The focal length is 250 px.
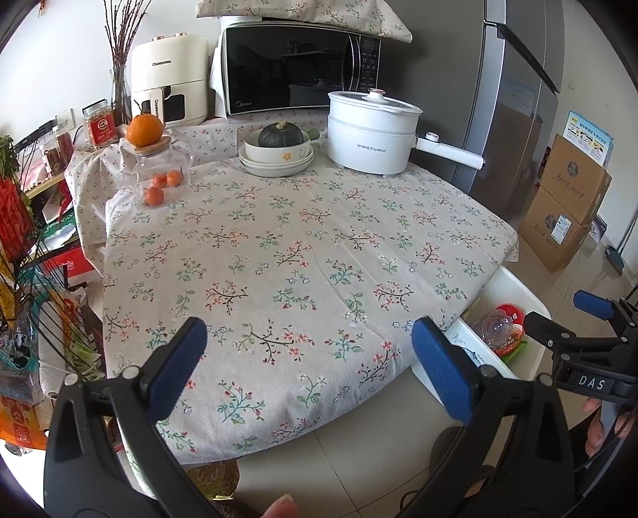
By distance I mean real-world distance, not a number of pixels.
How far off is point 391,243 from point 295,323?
20.7 centimetres

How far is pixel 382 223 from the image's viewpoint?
42.0 centimetres

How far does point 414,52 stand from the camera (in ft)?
1.883

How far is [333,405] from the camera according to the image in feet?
0.725

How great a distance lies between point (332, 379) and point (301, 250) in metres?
0.195

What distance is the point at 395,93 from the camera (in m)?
0.748

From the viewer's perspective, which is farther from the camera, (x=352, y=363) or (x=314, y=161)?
(x=314, y=161)

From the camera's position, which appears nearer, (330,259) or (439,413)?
(330,259)

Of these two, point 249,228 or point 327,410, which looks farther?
point 249,228

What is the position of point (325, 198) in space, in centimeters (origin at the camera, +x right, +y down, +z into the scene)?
(3.2, -10.1, 46.5)

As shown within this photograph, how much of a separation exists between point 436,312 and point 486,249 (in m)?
0.217

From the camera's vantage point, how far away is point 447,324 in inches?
10.95

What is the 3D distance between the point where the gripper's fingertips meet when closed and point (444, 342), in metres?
0.073

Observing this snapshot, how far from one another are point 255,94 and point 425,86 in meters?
0.552

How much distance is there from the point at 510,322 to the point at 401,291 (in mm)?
204

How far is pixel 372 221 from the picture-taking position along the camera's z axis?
42.0cm

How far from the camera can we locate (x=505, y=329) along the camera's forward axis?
0.917 feet

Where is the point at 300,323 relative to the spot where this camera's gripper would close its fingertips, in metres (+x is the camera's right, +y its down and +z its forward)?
(-0.009, 0.048, 0.142)

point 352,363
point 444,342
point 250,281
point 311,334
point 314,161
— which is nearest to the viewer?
point 444,342

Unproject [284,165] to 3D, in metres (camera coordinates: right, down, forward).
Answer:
(-0.051, -0.178, 0.490)

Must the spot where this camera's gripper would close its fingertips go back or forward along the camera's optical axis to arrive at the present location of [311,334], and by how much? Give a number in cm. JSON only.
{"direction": "forward", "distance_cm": 13.1}

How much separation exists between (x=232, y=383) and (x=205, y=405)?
0.038 meters

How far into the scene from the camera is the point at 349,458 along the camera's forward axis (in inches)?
14.49

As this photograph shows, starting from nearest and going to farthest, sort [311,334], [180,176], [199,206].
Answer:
[311,334] < [199,206] < [180,176]

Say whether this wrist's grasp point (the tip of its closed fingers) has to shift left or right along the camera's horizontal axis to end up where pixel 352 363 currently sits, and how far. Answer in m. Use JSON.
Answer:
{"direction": "right", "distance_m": 0.046}

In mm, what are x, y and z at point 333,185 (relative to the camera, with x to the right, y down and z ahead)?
(54, -141, 510)

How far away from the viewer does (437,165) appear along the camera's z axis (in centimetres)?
70.6
